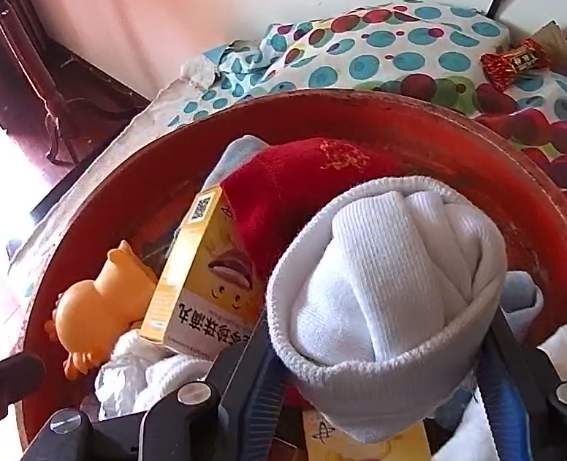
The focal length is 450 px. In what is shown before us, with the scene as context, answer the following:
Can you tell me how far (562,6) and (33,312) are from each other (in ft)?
1.45

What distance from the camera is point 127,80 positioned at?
1409mm

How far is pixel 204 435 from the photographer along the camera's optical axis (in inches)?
3.11

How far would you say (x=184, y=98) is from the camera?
0.67 m

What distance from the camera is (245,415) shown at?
0.08 m

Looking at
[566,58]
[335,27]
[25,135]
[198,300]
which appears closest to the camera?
[198,300]

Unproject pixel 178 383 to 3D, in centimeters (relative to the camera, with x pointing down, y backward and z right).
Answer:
(6.2, -17.6, -4.5)

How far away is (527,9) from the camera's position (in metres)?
0.30

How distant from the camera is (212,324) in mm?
208

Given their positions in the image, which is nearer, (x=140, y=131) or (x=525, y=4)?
(x=525, y=4)

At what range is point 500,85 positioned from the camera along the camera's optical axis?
301 millimetres

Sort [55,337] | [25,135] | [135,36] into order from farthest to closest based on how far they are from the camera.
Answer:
1. [25,135]
2. [135,36]
3. [55,337]

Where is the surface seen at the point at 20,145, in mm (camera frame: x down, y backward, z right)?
(-324, -1679, -1158)

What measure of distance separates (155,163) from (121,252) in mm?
93

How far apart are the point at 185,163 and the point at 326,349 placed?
255 millimetres

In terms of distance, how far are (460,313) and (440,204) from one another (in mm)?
25

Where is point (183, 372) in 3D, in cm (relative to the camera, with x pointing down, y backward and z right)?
(5.8, -17.9, -4.4)

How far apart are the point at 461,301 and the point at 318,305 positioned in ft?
0.10

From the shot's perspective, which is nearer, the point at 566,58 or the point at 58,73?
the point at 566,58

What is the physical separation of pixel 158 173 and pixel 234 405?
0.26 meters

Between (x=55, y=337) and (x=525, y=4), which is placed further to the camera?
(x=525, y=4)

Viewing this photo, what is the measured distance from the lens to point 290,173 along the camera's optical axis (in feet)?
0.71

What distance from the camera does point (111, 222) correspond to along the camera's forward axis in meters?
0.30
